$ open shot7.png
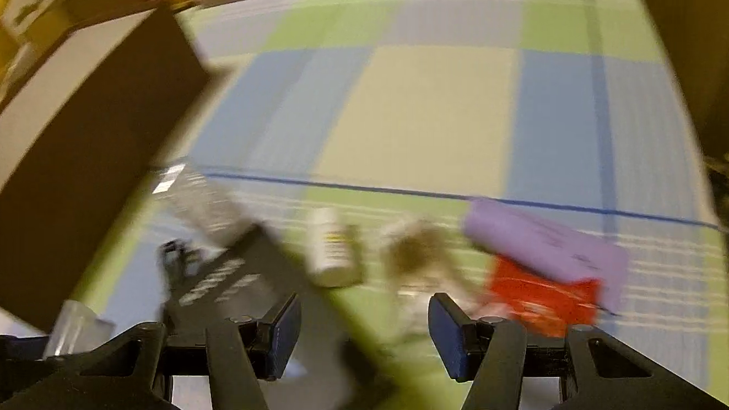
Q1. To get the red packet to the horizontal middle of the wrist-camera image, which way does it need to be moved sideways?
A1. left

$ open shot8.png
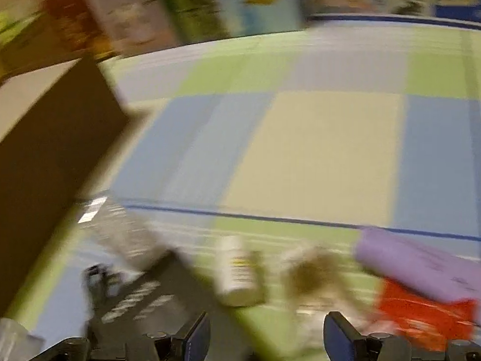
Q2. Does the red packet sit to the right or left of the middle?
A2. right

